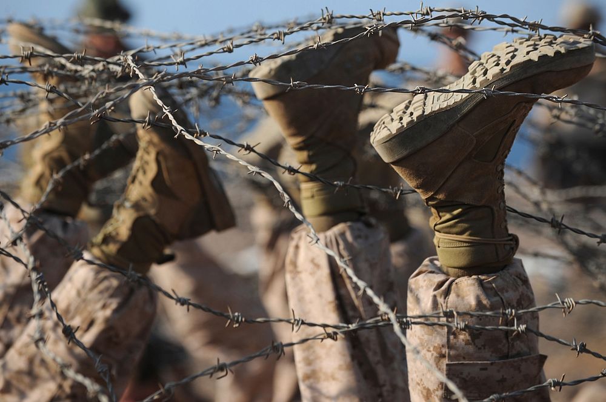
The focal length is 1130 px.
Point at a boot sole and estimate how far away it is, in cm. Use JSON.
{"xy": [479, 75], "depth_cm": 129.4}
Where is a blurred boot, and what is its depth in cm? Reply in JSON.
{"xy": [325, 116], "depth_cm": 157.5}
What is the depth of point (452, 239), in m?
1.336
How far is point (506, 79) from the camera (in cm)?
126.8
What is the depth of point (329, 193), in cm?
156.1
